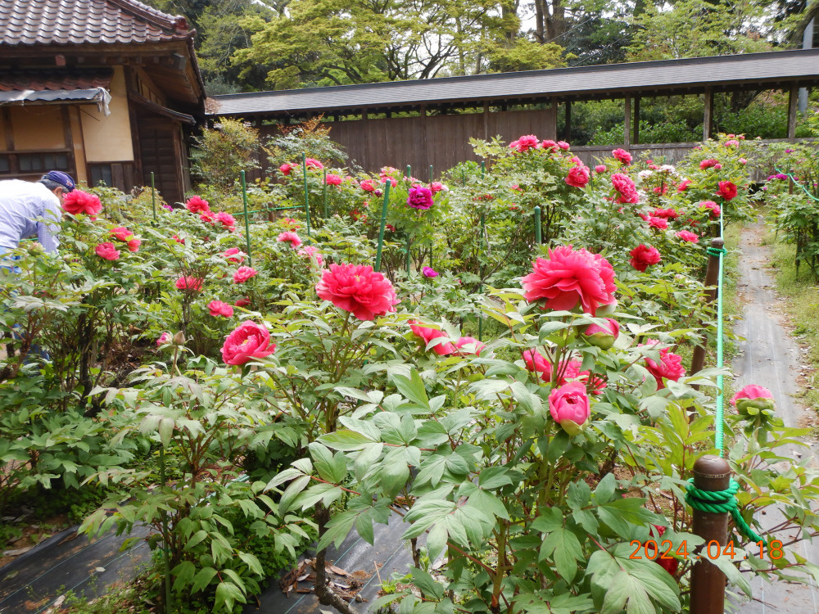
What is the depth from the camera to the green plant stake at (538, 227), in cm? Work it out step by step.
Edge pixels: (537, 205), (538, 244)
Physical size across the view ~ 19.6 cm
Size in pixels = sqrt((538 - 537)**2 + (244 - 205)**2) = 39 px
Focal length ~ 570 px
Depth = focal length * physical size / size in pixels = 570 * 19.6 / 39 = 286.5 cm
